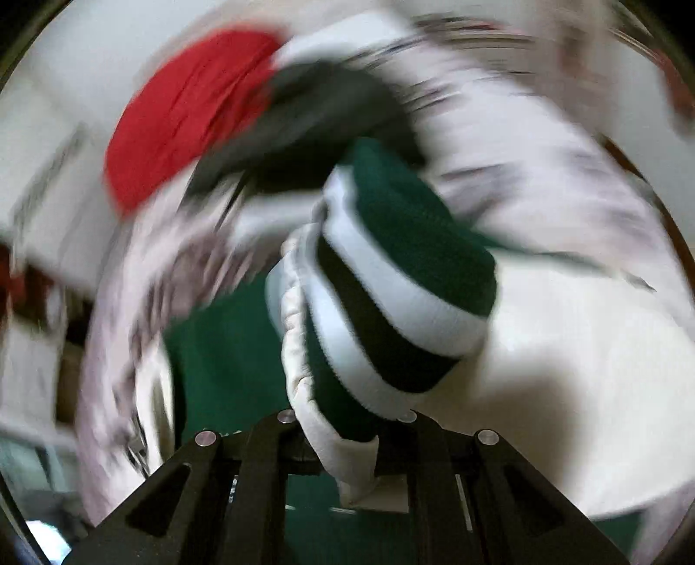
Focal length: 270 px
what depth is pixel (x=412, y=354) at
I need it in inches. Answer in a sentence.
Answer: From the lens, pixel (x=412, y=354) is about 2.1 inches away.
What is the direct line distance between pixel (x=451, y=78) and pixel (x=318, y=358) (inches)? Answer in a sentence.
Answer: The distance separating pixel (x=451, y=78) and pixel (x=318, y=358) is roughly 13.1 inches.
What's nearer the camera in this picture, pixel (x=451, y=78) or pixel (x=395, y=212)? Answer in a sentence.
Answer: In this photo, of pixel (x=451, y=78) and pixel (x=395, y=212), the one closer to the camera is pixel (x=395, y=212).
